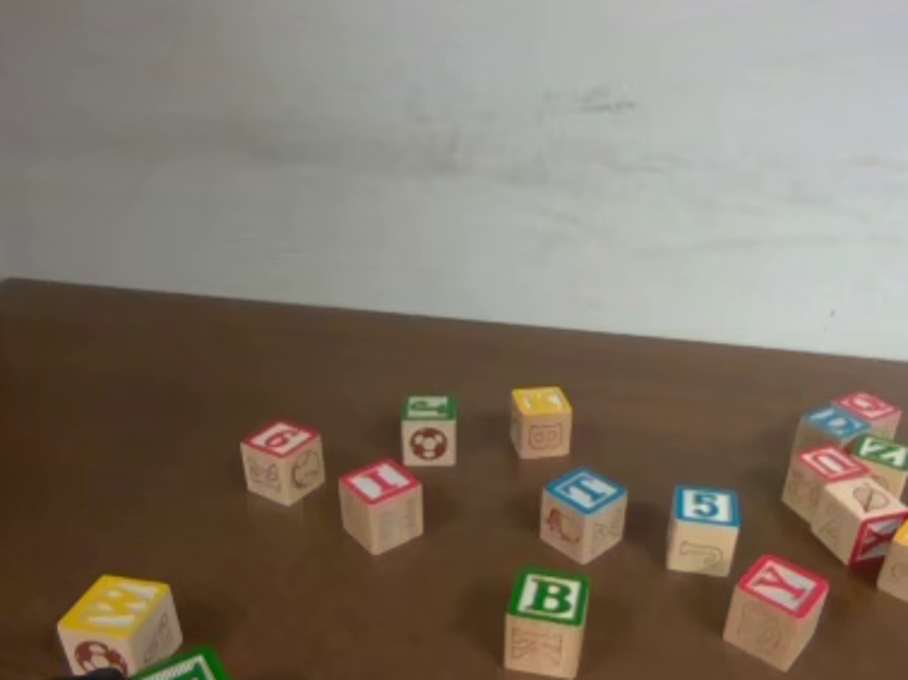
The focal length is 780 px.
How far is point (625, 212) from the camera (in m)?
0.58
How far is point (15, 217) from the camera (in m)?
0.65
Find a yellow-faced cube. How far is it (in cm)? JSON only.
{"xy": [116, 628], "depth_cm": 28.7}
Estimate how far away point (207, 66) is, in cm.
56.6
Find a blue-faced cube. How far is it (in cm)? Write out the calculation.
Pixel: (582, 496)
Endpoints: (544, 495), (621, 534)
Size in pixels = sqrt((621 - 544)**2 + (534 - 495)**2) = 86 px
Actual size ~ 4.4 cm
Depth = focal length * actual size / size in pixels = 780 * 4.4 / 86 = 39.9 cm
